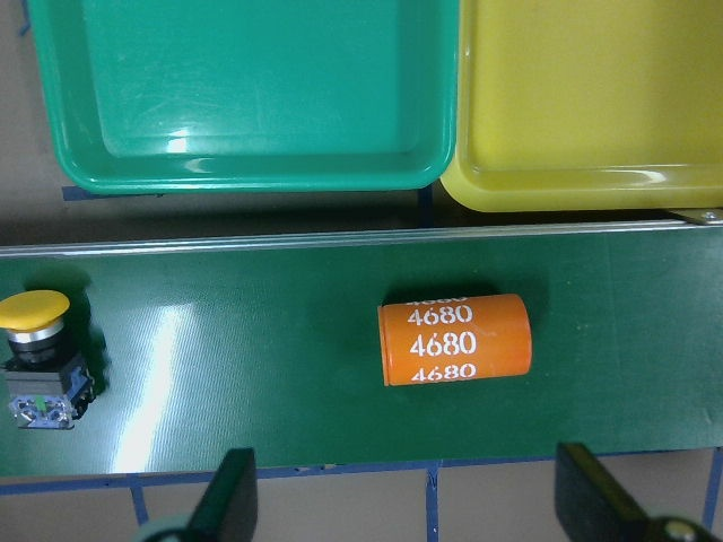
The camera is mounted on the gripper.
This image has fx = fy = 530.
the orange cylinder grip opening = 1.8 in.
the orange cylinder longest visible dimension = 3.2 in.
